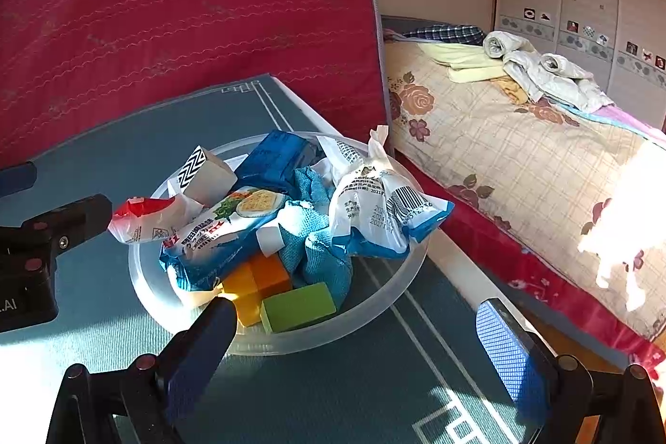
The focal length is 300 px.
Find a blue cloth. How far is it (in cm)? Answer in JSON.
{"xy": [314, 225], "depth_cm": 17.1}
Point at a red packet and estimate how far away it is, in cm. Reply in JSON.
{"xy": [140, 218], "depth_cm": 14.3}
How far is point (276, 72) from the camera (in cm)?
69.2
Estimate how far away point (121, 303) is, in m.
0.16
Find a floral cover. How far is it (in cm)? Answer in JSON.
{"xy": [522, 177], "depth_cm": 80.6}
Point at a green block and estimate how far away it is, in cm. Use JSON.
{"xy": [297, 306], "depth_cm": 12.5}
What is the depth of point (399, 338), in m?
0.17
